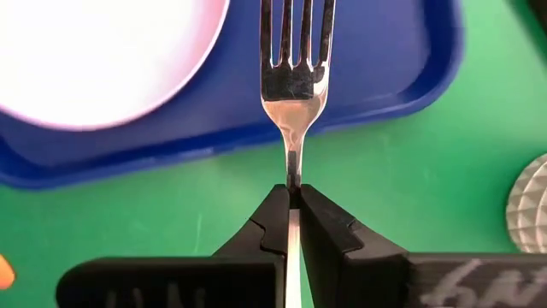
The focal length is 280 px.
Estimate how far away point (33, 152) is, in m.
0.265
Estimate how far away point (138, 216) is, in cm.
27.5
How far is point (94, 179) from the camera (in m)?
0.261
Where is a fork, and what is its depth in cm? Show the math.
Location: (293, 84)
Edges: (261, 94), (327, 96)
Span in the image = sqrt((327 - 261)^2 + (96 - 94)^2) = 66 px
Physical span ≈ 2.4 cm
Depth = focal length * physical span / span in the image = 280 * 2.4 / 66 = 10.2 cm
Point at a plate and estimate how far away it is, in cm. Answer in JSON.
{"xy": [101, 56], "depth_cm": 25.2}
